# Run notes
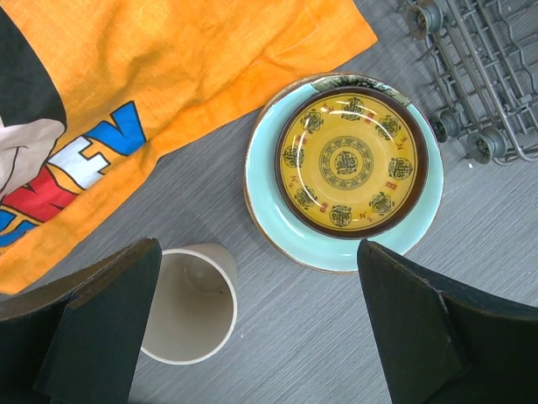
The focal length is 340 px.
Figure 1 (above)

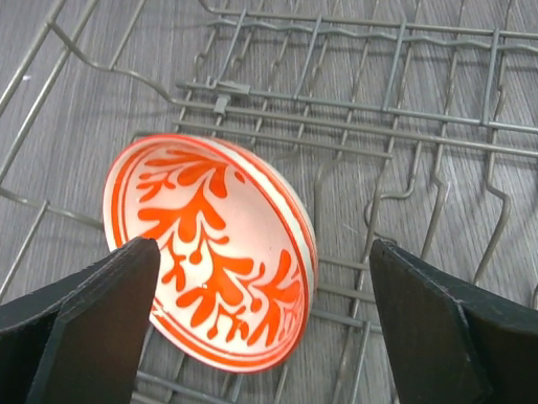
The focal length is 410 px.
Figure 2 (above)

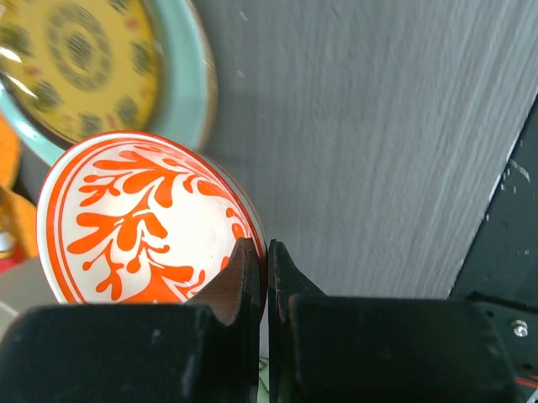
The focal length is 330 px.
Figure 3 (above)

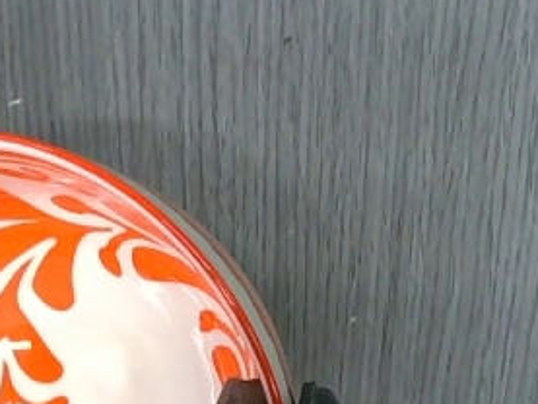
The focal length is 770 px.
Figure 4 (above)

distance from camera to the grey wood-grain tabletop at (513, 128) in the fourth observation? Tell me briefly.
Looks like 169 millimeters.
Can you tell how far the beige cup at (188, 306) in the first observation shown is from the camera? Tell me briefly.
Its depth is about 338 millimeters.
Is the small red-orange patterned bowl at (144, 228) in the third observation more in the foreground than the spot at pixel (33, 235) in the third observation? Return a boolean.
true
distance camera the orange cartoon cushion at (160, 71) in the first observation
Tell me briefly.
It's about 296 millimeters away.
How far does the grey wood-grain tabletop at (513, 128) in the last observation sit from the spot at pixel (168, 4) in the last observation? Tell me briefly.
Looks like 85 millimeters.
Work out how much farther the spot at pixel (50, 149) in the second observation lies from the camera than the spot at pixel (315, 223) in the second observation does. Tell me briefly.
About 60 millimeters further away.
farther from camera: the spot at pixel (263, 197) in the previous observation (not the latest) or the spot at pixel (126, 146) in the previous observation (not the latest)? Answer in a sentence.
The spot at pixel (263, 197) in the previous observation (not the latest) sits farther back.
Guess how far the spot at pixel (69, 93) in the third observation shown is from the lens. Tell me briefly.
The depth is 246 millimeters.
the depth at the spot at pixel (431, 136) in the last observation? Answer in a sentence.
The spot at pixel (431, 136) in the last observation sits about 174 millimeters away.
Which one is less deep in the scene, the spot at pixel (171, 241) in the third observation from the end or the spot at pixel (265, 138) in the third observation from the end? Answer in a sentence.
The nearer one is the spot at pixel (171, 241) in the third observation from the end.
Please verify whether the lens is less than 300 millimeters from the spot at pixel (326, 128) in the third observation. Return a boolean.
true
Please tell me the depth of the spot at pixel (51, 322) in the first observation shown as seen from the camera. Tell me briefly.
About 72 millimeters from the camera.
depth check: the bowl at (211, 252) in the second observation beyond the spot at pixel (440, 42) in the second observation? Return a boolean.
false
